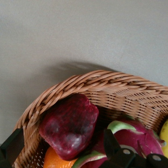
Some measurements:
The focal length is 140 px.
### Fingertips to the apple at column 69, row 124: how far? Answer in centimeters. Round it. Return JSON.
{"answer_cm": 2}

